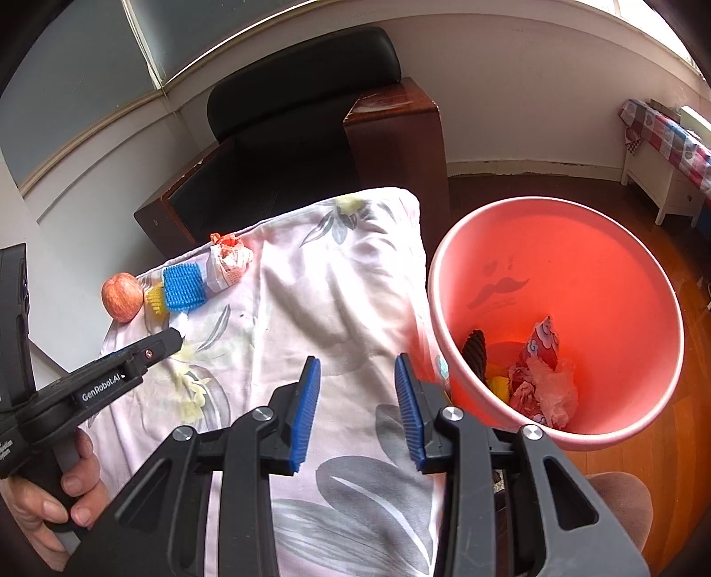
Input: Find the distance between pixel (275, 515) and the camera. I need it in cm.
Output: 13.3 cm
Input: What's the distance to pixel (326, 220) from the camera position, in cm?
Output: 32.4 cm
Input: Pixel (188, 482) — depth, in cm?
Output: 4.9 cm
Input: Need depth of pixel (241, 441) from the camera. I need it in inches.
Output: 2.5 in
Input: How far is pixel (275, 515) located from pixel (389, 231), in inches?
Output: 10.8 in
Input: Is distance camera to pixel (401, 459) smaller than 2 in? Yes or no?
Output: no
